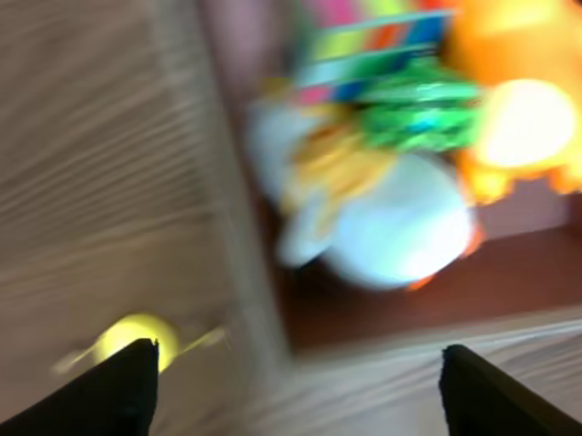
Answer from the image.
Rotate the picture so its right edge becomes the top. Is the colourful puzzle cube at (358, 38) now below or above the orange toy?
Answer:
below
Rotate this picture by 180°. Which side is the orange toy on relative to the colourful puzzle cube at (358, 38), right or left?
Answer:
left
